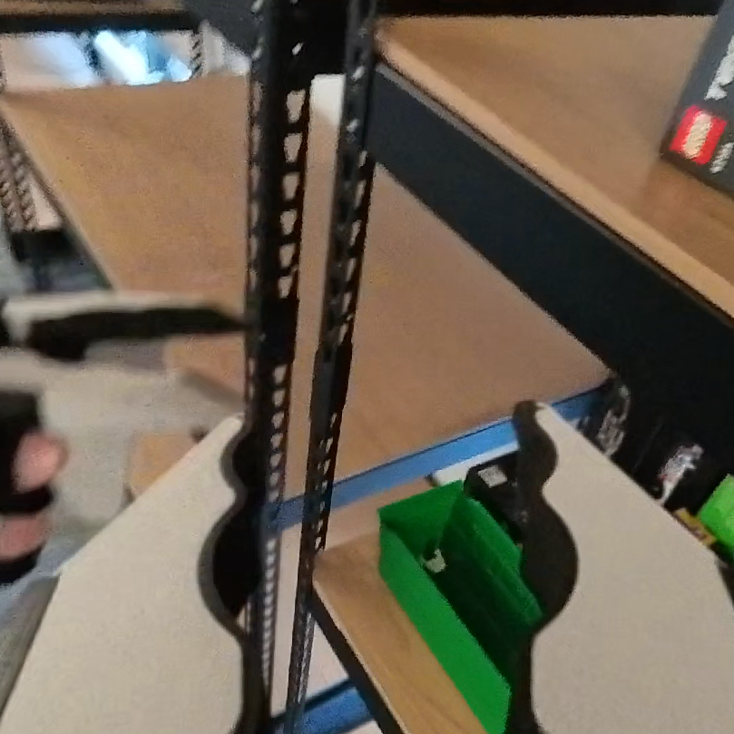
distance camera to point (363, 608) = 0.739m
depth to point (481, 33) = 0.484m
farthest of point (504, 703) and point (521, 413) = point (504, 703)
point (478, 445) vs point (723, 27) farther = point (478, 445)
point (367, 484) camera distance = 0.921m
